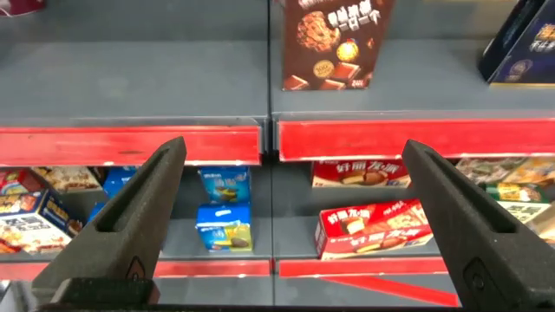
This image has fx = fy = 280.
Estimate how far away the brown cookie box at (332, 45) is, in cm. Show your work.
Actual size ~ 9.4 cm
Edges: (284, 45), (379, 45)
Apparent size = 379 - 284 = 95 px
Depth = focal length * actual size / apparent size = 280 * 9.4 / 95 = 27.7 cm
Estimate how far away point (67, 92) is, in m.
0.301
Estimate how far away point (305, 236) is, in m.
0.674
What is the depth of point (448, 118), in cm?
29.3
